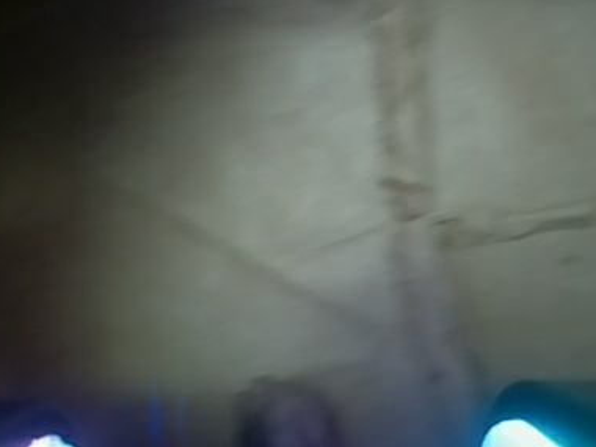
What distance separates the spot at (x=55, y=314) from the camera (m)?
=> 0.094 meters
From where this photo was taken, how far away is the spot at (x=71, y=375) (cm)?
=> 9.3 centimeters
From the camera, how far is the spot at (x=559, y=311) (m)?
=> 0.085 meters
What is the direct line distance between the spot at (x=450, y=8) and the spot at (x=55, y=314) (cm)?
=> 9.0 centimeters
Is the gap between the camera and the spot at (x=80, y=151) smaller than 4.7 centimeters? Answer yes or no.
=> no
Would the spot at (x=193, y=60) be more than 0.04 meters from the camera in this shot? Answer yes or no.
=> yes
